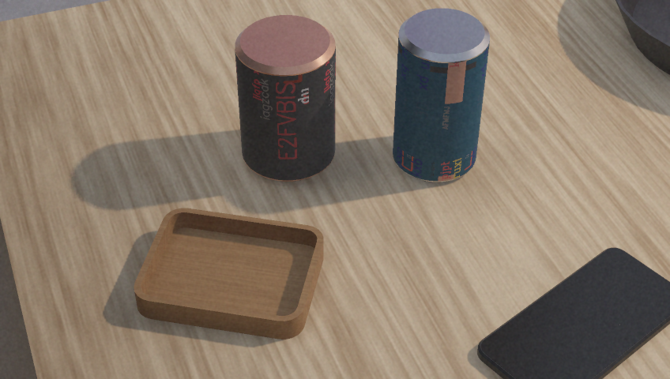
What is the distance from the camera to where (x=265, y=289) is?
2.594 feet

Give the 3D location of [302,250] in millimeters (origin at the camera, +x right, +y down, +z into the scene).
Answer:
(-24, 44, 819)

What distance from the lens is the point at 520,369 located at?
0.733 m

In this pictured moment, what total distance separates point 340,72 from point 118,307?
31.3 cm

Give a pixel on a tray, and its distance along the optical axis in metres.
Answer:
[231, 273], 0.802 metres

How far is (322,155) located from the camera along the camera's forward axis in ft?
2.854

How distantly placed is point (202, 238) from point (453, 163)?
198 millimetres

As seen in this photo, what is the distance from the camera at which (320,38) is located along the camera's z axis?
829 millimetres

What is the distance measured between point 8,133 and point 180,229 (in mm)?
189

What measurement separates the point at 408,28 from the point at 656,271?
0.818 feet

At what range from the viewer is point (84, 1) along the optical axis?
1.260m

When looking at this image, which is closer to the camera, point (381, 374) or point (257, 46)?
point (381, 374)

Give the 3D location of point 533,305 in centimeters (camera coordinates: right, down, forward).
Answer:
(13.6, 7.9, 77.4)

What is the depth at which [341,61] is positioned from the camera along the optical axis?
99.4 cm

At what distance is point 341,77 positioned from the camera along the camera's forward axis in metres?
0.976

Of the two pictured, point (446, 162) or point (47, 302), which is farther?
point (446, 162)

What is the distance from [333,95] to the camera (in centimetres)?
84.8

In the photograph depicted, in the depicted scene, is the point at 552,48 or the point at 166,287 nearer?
the point at 166,287
